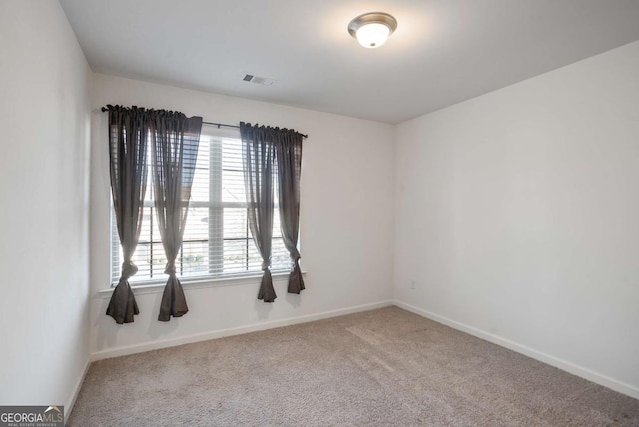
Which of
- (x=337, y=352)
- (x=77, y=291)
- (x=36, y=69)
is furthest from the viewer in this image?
(x=337, y=352)

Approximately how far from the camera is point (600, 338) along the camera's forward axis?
8.25 ft

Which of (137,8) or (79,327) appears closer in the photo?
(137,8)

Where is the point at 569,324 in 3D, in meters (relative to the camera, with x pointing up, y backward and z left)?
(-0.94, -2.71, -2.12)

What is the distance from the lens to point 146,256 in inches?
121

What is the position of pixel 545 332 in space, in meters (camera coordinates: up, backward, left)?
(-1.06, -2.87, -2.03)

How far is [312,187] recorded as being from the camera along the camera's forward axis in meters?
3.93

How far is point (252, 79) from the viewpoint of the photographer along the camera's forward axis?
3006mm

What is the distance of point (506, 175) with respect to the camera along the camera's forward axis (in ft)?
10.5

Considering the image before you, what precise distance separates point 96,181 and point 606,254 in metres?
4.29

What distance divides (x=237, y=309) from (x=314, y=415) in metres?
1.65

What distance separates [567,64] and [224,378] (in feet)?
12.6

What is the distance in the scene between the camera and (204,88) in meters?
3.22

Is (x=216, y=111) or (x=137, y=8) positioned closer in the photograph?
(x=137, y=8)

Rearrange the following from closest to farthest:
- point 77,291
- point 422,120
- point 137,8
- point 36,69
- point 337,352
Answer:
point 36,69 → point 137,8 → point 77,291 → point 337,352 → point 422,120

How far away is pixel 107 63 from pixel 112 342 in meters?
2.46

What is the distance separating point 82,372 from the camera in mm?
2525

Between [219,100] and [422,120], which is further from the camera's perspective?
[422,120]

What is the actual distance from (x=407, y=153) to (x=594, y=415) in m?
3.17

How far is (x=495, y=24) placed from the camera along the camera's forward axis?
2121mm

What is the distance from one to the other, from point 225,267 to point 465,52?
301 centimetres

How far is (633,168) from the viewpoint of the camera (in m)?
2.35

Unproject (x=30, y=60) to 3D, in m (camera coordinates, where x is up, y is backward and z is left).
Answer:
(0.72, -1.52, 1.37)
